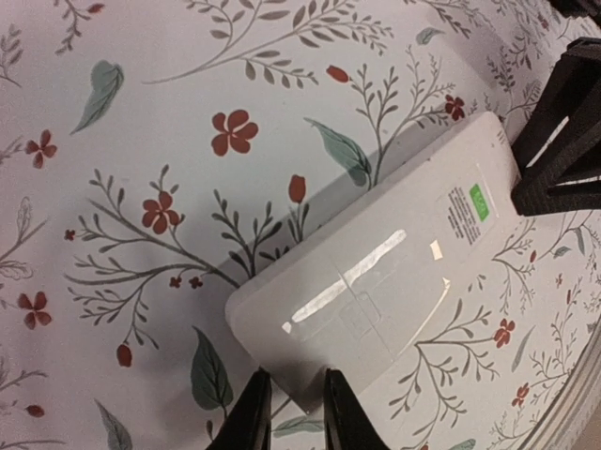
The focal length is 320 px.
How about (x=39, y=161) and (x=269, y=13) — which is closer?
(x=39, y=161)

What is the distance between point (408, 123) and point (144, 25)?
0.368ft

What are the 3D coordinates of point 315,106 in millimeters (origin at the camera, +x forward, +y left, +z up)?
(113, -6, 42)

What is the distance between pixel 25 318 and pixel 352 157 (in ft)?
0.44

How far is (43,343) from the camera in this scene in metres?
0.08

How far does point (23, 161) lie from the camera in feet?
0.26

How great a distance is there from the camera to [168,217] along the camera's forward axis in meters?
0.10

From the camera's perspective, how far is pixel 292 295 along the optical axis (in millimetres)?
91

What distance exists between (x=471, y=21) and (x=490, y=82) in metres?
0.04

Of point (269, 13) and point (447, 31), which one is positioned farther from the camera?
point (447, 31)

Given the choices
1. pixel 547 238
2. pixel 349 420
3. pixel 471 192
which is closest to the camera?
pixel 349 420

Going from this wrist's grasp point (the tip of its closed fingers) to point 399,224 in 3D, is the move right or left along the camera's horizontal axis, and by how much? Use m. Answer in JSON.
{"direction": "right", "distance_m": 0.033}

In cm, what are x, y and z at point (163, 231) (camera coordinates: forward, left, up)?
(9.6, 4.3, -0.4)

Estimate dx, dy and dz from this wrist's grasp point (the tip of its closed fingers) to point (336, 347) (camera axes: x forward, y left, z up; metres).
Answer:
(0.002, -0.012, 0.013)

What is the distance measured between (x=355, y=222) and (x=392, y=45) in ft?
0.29

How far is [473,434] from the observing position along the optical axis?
0.14 m

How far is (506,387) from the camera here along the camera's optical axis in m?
0.15

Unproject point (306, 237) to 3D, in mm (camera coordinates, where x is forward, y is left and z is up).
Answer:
(110, -3, -6)

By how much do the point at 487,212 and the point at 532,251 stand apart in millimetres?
74

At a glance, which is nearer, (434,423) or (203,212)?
(203,212)

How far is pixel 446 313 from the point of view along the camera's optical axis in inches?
5.12

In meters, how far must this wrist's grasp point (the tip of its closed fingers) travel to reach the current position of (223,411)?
0.03

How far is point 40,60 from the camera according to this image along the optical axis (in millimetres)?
81

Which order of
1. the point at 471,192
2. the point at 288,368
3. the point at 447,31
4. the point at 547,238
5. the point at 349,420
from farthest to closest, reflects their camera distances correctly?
1. the point at 547,238
2. the point at 447,31
3. the point at 471,192
4. the point at 288,368
5. the point at 349,420

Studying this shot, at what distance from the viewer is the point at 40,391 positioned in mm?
79

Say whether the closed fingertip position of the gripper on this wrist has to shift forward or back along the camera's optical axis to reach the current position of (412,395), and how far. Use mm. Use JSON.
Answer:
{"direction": "forward", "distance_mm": 32}

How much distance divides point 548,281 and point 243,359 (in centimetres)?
18.9
